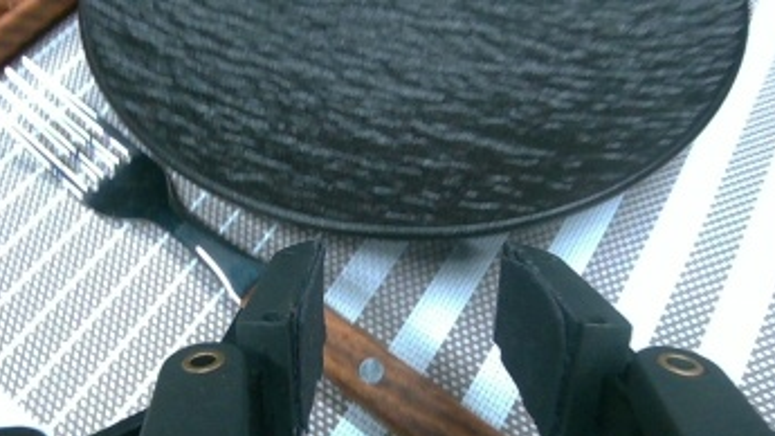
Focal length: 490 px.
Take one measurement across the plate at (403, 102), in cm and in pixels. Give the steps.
Physical size ≈ 15.8 cm
Opposite edges: (122, 117), (708, 117)
Size in the image = 708 − 122 = 586 px
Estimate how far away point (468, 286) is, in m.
0.138
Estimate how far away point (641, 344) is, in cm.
13.1
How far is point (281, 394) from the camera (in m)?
0.073
